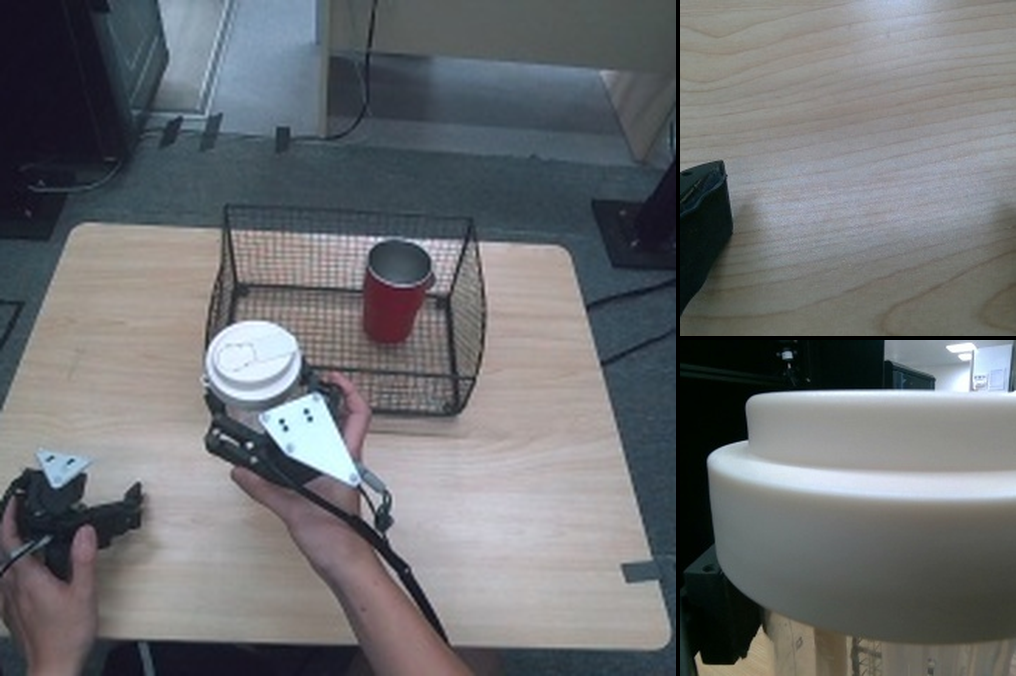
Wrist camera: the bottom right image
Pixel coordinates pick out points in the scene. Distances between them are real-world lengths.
Query: Measure how far the point at (686, 520) and the point at (762, 368) are from each other. Roughly is fine.
Result: 67 cm
Query: Estimate how far from the lens the point at (693, 526) is. Roughly is fine.
Result: 113 cm
Query: How far away does the point at (762, 368) sit from the point where this was shot? Roughly is fine.
Result: 127 cm
Query: How far back from the lens is the point at (826, 371)? Roughly is fine.
Result: 142 cm
Query: From this vantage point, how far off is the point at (767, 388)? Roughly is fine.
Result: 128 cm
Query: Can you measure the point at (724, 437) to the point at (693, 526)? Roughly is fine.
Result: 35 cm
Query: How far into the scene is the point at (724, 437), counting from the camera? Roughly is fine.
Result: 118 cm
Query: Judging from the image, how far is the point at (706, 520) from the point at (826, 371)? Roughly is fine.
Result: 84 cm
